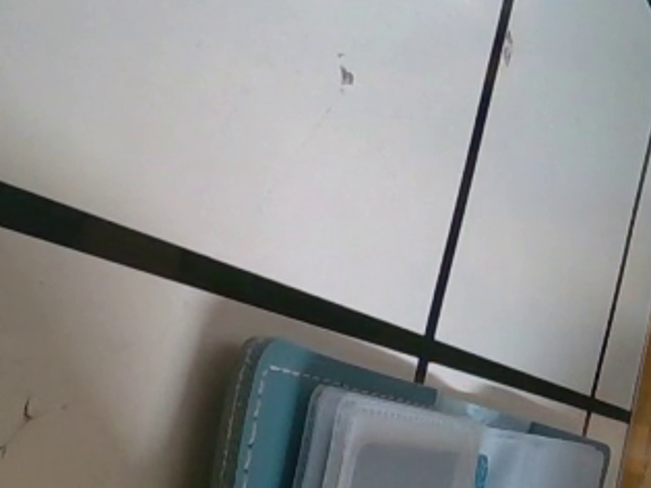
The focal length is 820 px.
The camera sees the point at column 182, row 17 at a depth of 8.9 cm.
Measured from the camera, the point at column 534, row 234 is 17.7 cm away.
The camera is separated from the point at column 273, row 369 by 9.7 cm.
Of the two, the point at column 521, row 288 and the point at column 430, row 447, the one nearest the camera is the point at column 430, row 447.
In this image, the depth of the point at column 488, row 319 is roughly 16.4 cm.
The point at column 290, row 441 sits 10.1 cm from the camera.
